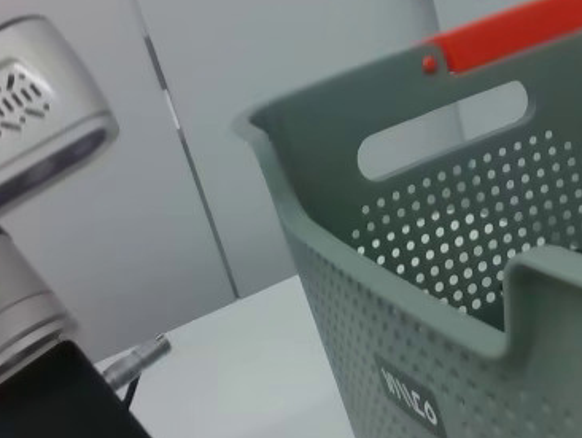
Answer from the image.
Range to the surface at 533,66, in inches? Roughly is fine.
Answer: 21 inches, roughly.
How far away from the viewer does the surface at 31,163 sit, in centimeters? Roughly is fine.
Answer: 31 centimeters, roughly.
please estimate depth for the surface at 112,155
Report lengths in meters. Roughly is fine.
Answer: The depth is 0.80 meters.
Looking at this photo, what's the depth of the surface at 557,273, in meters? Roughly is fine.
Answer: About 0.21 meters.
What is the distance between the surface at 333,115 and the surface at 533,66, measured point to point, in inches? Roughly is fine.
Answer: 5 inches
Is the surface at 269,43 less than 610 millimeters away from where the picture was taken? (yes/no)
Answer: No.
